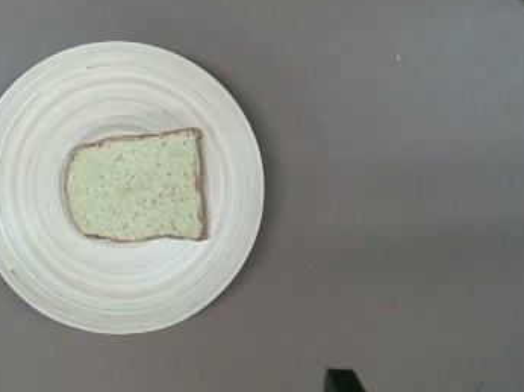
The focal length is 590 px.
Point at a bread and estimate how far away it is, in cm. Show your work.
Position in the image: (134, 189)
Edge pixels: (65, 191), (202, 183)
Size in pixels = sqrt((202 - 65)**2 + (191 - 183)**2) = 137 px
True size ~ 14.3 cm
Depth = focal length * true size / size in pixels = 590 * 14.3 / 137 = 61.6 cm
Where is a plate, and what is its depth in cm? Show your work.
Position in the image: (90, 93)
Edge pixels: (118, 43), (118, 333)
Size in pixels = 333 - 43 = 290 px
True size ~ 30.4 cm
Depth = focal length * true size / size in pixels = 590 * 30.4 / 290 = 61.8 cm
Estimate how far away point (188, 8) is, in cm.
62.2
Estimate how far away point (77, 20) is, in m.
0.626
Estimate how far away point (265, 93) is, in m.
0.629
